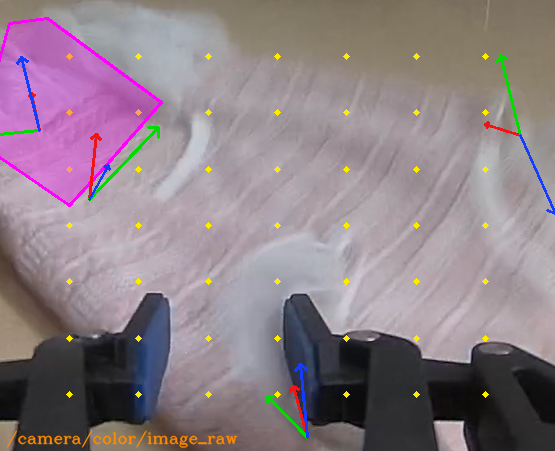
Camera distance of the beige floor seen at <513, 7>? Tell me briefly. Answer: Approximately 44.8 cm.
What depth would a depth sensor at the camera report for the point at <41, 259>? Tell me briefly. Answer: The camera is 25.2 cm from the point at <41, 259>.
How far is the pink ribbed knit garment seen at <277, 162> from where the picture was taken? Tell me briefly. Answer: Around 30.8 cm.
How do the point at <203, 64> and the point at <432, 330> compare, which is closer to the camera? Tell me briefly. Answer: The point at <432, 330> is in front.
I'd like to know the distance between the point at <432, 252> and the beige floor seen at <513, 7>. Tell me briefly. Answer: Approximately 29.7 cm.
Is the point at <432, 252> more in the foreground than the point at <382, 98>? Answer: yes
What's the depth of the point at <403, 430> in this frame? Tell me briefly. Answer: Depth: 7.2 cm.
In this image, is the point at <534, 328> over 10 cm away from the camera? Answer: yes
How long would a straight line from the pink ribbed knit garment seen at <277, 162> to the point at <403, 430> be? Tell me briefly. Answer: I get 24.4 cm.
